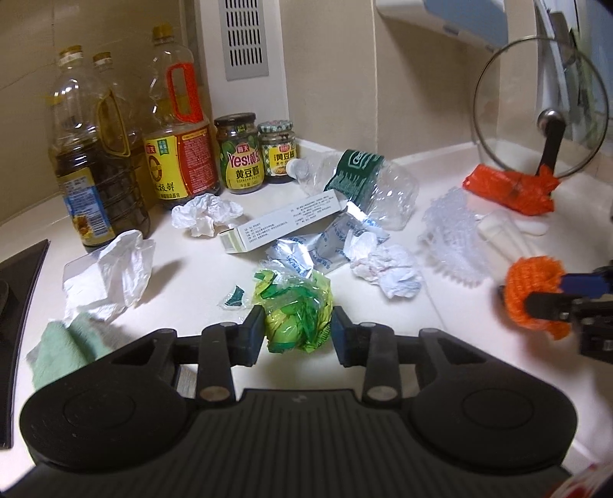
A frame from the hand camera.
Which sits closer to the camera, pixel (526, 298) or pixel (142, 82), in this frame? Reply in plain English. -> It looks like pixel (526, 298) is nearer.
Which sits closer to the camera, pixel (241, 20) or pixel (242, 318), in this frame? Reply in plain English. -> It looks like pixel (242, 318) is nearer.
What's the z-distance of pixel (188, 61) from the camera? Round it. Reply in plain English. -> Its depth is about 33 cm.
Roughly how far is pixel (124, 45) from pixel (102, 224) in the actual scene? Round it. Reply in plain English. -> The distance is about 30 cm.
Let me check the distance from pixel (241, 20) to pixel (188, 61). Round it. Reply in plain English. -> They're about 13 cm apart.
Is distance camera to pixel (102, 224) smaller than 20 cm? -> No
Depth to pixel (124, 45), please. Round it. Reply in plain English. -> About 32 cm from the camera.
